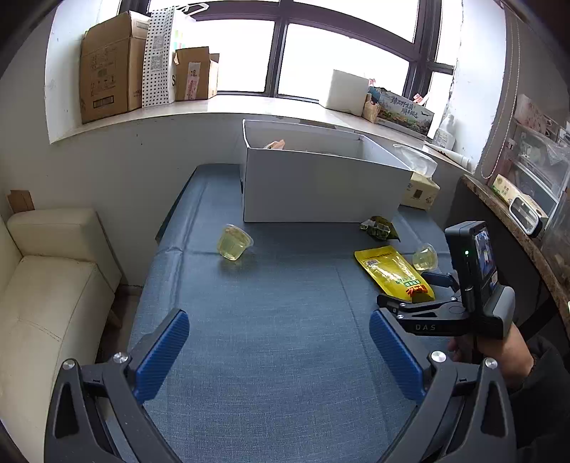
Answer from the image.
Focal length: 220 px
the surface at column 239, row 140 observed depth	47 cm
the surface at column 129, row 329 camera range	70 cm
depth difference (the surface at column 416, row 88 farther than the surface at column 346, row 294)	50 cm
